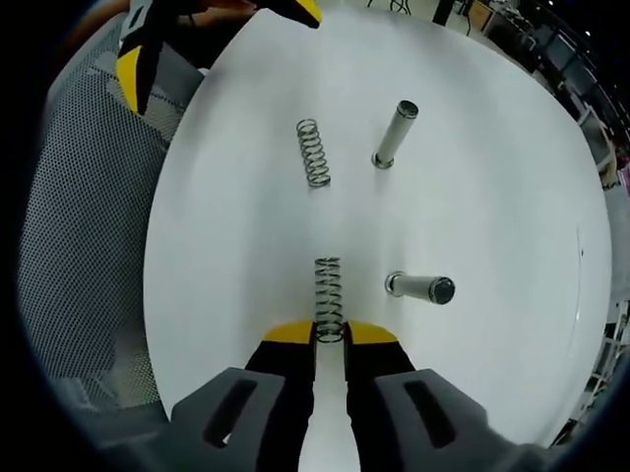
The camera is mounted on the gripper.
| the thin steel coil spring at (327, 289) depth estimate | 126 millimeters |
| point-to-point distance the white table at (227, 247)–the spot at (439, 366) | 177 millimeters |
